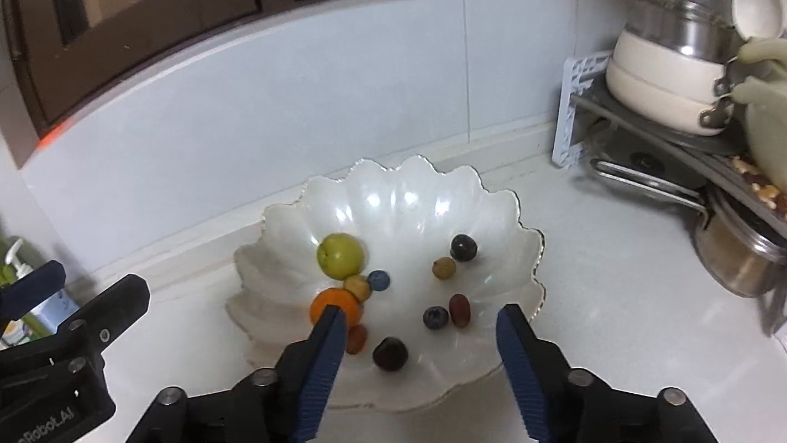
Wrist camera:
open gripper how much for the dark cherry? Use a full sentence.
The dark cherry is roughly 2.7 cm across.
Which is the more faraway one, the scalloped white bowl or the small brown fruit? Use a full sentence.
Between the scalloped white bowl and the small brown fruit, the object deeper in the scene is the scalloped white bowl.
